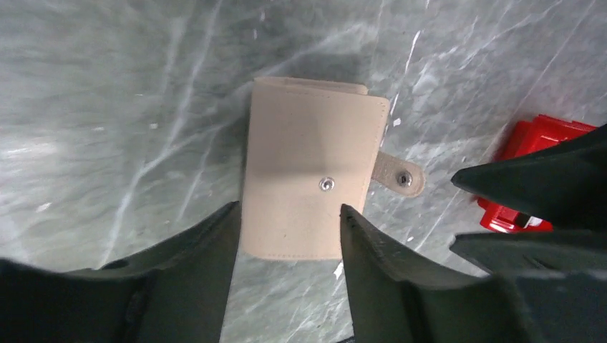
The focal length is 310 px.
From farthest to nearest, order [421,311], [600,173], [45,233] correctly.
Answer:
1. [600,173]
2. [45,233]
3. [421,311]

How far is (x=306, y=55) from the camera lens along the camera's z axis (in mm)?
172

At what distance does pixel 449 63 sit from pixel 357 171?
126mm

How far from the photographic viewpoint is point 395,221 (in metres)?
0.290

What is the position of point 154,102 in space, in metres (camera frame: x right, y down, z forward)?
(-0.070, -0.034, 0.146)

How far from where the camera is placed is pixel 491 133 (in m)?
0.301

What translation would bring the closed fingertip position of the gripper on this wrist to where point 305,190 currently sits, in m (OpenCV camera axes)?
(0.008, -0.008, 0.024)

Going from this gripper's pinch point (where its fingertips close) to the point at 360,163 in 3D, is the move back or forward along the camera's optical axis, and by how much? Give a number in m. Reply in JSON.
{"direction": "forward", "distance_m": 0.024}

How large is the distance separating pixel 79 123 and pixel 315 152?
0.361 feet

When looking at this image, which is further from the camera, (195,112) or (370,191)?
(370,191)

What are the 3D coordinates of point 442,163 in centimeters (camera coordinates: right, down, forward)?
(13.0, -0.9, 28.5)

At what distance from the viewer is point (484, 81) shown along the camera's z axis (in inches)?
10.19

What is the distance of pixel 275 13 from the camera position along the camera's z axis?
154 millimetres

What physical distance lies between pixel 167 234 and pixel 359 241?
0.421 feet

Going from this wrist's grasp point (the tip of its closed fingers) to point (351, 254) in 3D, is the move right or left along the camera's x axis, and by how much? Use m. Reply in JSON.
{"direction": "right", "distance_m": 0.024}

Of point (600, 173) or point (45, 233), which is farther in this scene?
point (600, 173)

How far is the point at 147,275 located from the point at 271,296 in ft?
0.669

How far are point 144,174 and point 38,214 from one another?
0.049 metres

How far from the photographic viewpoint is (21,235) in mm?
144

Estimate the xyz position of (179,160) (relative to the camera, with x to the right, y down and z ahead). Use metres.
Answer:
(-0.066, -0.007, 0.164)

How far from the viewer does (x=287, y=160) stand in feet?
0.540

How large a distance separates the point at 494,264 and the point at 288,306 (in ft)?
0.547

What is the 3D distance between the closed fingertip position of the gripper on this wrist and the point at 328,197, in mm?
35

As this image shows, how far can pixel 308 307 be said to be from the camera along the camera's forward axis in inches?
11.24

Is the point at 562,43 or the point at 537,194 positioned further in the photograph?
the point at 562,43

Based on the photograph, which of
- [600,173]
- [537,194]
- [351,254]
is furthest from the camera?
[537,194]

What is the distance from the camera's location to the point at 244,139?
17.7 centimetres
